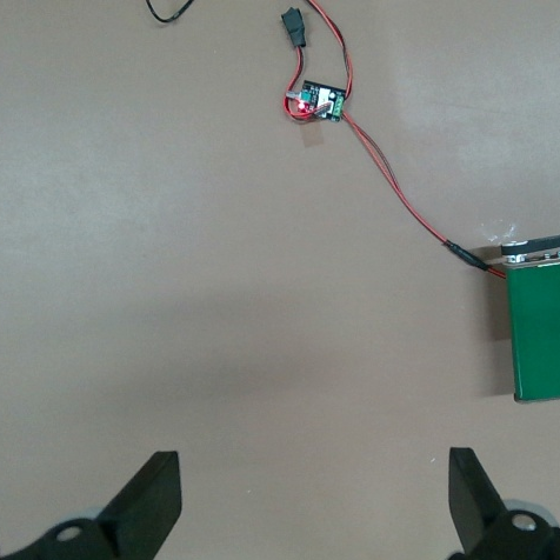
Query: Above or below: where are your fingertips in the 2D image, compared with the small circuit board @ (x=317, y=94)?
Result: below
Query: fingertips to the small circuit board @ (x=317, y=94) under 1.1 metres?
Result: yes
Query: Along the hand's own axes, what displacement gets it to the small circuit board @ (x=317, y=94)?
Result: 0.023 metres to the left, 0.246 metres up, 0.366 metres forward
